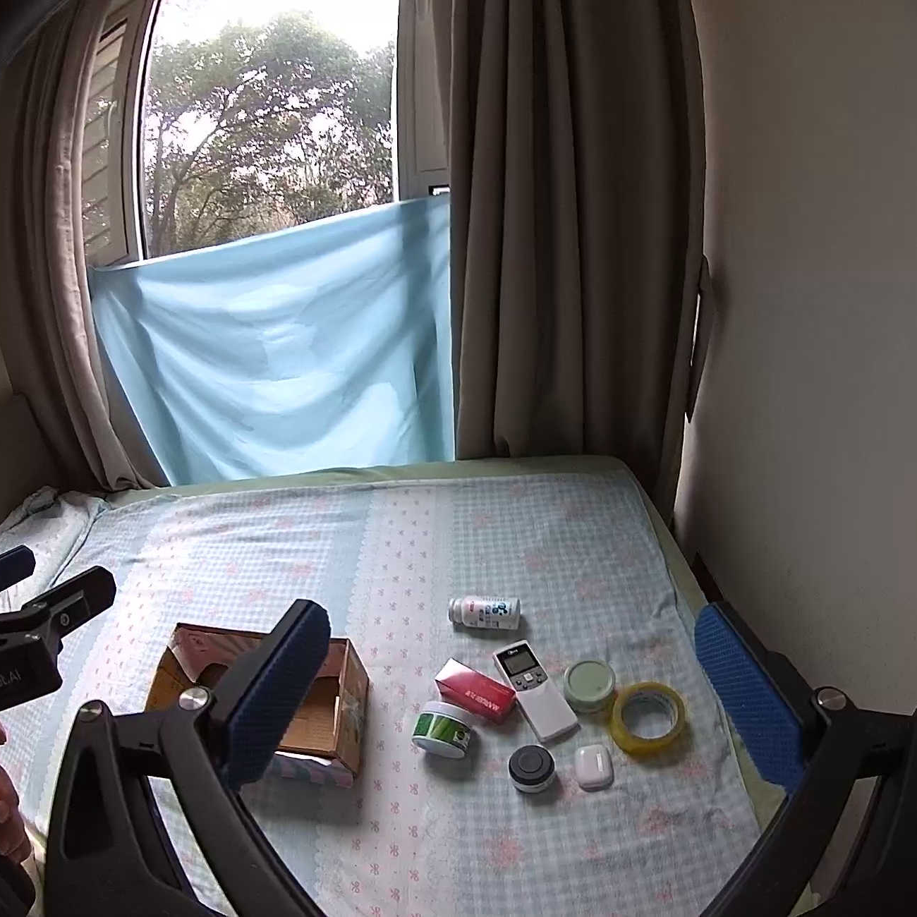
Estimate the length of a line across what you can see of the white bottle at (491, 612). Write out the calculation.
Actual size: about 11.0 cm
Edge pixels: (449, 610), (519, 614)
Size in pixels = sqrt((519 - 449)^2 + (614 - 610)^2) = 70 px
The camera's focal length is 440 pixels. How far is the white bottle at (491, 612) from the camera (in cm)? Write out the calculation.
Depth = focal length * actual size / size in pixels = 440 * 11.0 / 70 = 69.1 cm
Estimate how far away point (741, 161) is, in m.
0.597
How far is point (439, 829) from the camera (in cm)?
39.4
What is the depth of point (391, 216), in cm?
95.3
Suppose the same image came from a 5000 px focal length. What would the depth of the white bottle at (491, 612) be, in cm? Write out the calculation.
Depth = focal length * actual size / size in pixels = 5000 * 11.0 / 70 = 785.7 cm
